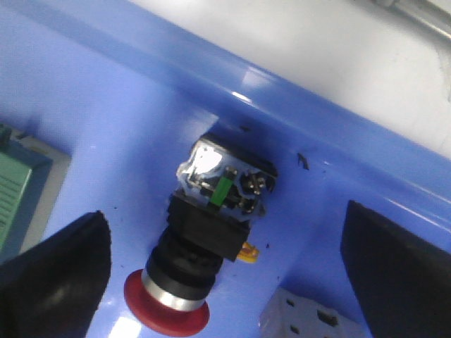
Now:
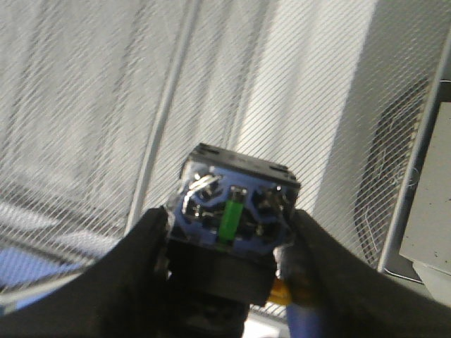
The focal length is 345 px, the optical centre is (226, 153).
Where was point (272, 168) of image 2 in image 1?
on the gripper
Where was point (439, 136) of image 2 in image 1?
out of view
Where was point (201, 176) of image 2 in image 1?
moved
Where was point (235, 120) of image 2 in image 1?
out of view
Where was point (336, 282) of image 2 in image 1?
on the gripper
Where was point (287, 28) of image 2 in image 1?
out of view
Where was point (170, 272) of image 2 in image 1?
on the gripper
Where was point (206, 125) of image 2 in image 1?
out of view
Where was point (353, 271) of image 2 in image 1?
on the gripper
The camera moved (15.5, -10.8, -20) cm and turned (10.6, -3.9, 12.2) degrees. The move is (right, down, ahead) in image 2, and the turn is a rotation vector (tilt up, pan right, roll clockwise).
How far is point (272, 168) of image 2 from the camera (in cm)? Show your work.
Match in image 1: it moves with the camera, so can't triangulate
Depth ≈ 11.1 cm
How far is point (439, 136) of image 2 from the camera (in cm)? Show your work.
Match in image 1: out of view, so can't triangulate
Depth ≈ 81.3 cm
